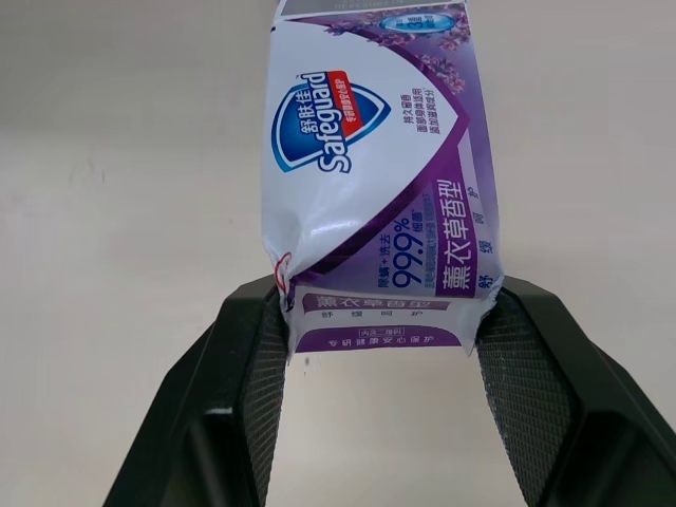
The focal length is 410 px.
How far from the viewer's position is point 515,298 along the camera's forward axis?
0.079m

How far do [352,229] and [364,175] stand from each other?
12 millimetres

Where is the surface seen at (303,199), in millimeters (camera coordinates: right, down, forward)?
(-7, -11, 81)

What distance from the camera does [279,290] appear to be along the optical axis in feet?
0.298

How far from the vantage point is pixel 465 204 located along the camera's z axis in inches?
3.21

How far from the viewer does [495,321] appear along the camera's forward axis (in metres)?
0.086

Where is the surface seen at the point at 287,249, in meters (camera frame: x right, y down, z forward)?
(-0.010, -0.001, 0.081)

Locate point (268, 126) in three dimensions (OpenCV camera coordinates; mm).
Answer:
(-16, -29, 92)

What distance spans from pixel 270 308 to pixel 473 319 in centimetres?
4.2

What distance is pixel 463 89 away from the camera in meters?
0.096

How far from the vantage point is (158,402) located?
0.206 ft

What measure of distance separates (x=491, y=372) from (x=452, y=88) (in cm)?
6.6

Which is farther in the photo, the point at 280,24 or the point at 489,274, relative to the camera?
the point at 280,24

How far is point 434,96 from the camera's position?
94 millimetres

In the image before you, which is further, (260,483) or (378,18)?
(378,18)

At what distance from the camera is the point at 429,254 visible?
7.7cm

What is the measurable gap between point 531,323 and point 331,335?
41mm

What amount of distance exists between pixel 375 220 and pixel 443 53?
0.053m

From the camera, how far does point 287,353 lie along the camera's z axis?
9.7 cm

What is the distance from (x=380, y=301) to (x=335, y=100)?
45 millimetres
